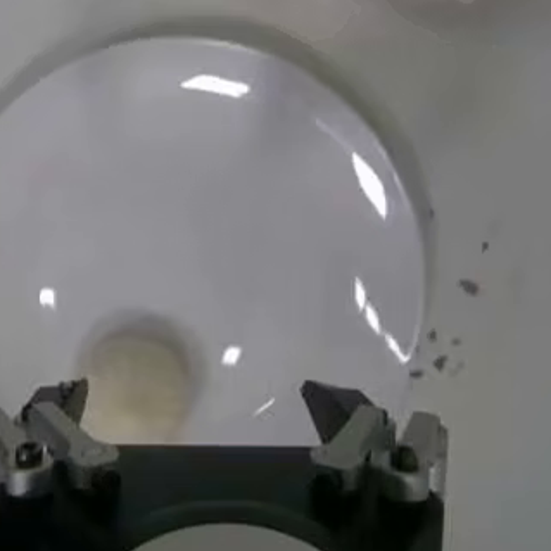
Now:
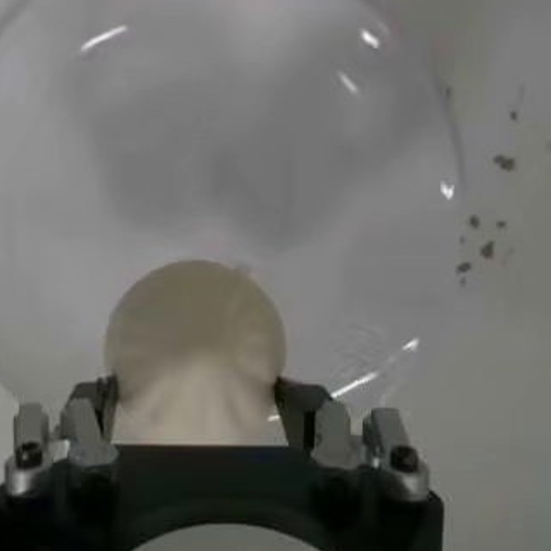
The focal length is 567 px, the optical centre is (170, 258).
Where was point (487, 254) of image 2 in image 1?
[439, 366]
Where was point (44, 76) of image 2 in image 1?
[60, 139]
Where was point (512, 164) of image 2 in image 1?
[476, 289]
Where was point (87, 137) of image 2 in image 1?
[91, 200]
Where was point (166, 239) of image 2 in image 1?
[149, 305]
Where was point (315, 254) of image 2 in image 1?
[283, 342]
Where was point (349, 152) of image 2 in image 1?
[331, 257]
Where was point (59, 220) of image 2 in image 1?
[52, 272]
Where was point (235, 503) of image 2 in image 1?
on the gripper
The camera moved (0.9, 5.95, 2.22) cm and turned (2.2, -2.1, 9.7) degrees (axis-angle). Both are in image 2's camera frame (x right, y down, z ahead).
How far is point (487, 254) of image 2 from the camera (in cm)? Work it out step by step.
In image 1: (439, 366)
Lens distortion: small
Without the rotation = (439, 366) rotated by (-2.2, 2.1, -9.7) degrees = (483, 341)
Shift in y = 341 − 254 = 87 px
Pixels from centre = 341 − 258 = 83 px
Depth = (focal length × move down − pixels from centre × move ahead) / shift = (567 × 5.95 − 83 × 2.22) / 87 = (3373.65 − 184.26) / 87 = 3189.39 / 87 = 36.7 cm
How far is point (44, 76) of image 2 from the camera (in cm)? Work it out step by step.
In image 1: (60, 139)
Lens distortion: small
Without the rotation = (60, 139) rotated by (-2.2, 2.1, -9.7) degrees = (66, 180)
Shift in y = 180 − 76 = 104 px
Pixels from centre = 180 − 258 = -78 px
Depth = (focal length × move down − pixels from centre × move ahead) / shift = (567 × 5.95 − (-78) × 2.22) / 104 = (3373.65 − (-173.16)) / 104 = 3546.81 / 104 = 34.1 cm
